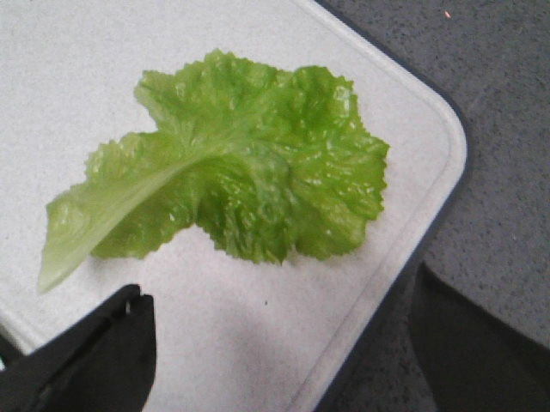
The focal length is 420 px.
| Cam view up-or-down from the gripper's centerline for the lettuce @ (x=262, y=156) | up |
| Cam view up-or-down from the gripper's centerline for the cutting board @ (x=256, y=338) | down |
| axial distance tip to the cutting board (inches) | 2.5 |
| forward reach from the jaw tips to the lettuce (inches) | 3.7 |
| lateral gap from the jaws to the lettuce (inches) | left: 0.3 |
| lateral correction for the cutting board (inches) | left: 0.4 |
